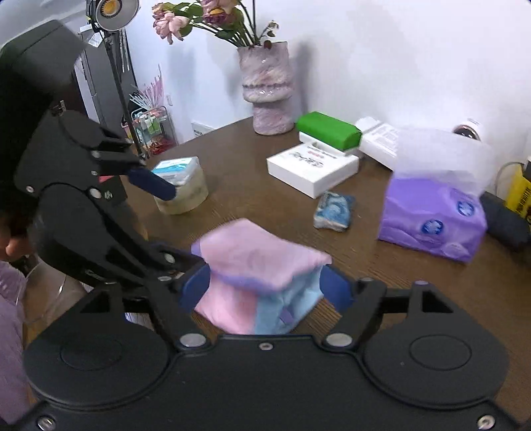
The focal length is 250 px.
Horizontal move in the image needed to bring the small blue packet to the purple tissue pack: right.
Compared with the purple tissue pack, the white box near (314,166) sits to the left in the photo.
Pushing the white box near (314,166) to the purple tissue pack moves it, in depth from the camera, closer
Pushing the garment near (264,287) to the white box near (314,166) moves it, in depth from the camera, farther
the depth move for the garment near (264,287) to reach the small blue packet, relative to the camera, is farther
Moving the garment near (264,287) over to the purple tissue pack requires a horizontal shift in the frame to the right.
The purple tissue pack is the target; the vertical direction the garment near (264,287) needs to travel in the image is up.
